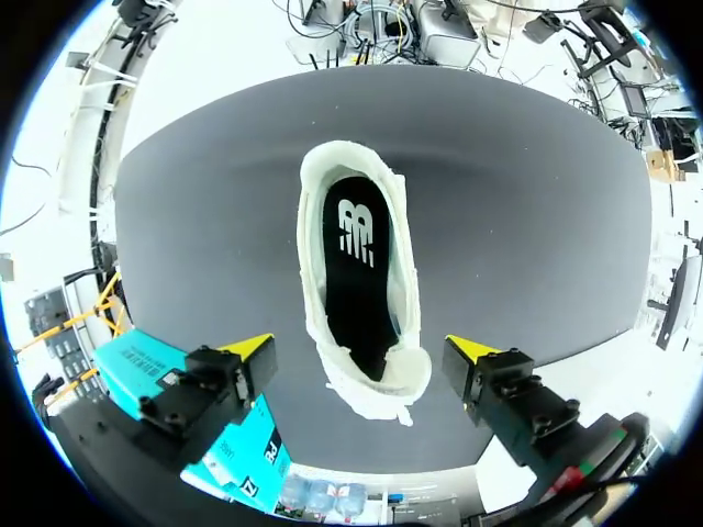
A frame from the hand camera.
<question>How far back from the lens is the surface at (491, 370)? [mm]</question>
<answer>The camera sees the surface at (491, 370) at a depth of 65 millimetres.</answer>
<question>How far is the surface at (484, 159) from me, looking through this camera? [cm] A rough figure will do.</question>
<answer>Looking through the camera, the surface at (484, 159) is about 21 centimetres away.</answer>
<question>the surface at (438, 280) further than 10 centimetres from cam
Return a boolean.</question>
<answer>True</answer>
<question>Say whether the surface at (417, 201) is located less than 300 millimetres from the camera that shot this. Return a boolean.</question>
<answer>True</answer>
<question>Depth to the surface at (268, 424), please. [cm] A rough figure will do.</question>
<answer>From the viewpoint of this photo, the surface at (268, 424) is 29 centimetres away.</answer>
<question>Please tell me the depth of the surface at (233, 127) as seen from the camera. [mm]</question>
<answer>The surface at (233, 127) is at a depth of 231 millimetres.</answer>
